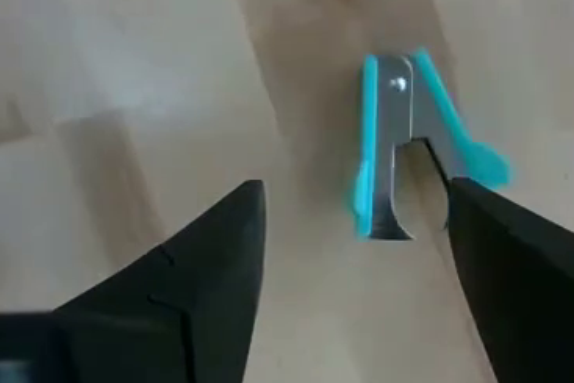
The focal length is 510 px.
hand lateral shift for the teal stapler remover at (385,124): 0.9 centimetres right
measured depth of the teal stapler remover at (385,124): 15.6 centimetres
